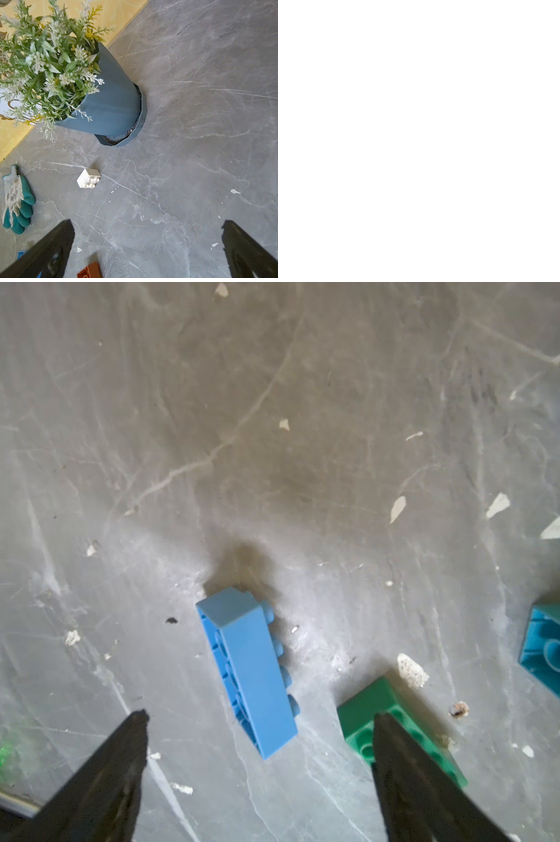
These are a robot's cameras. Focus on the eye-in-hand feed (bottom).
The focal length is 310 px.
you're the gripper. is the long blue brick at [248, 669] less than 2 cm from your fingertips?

No

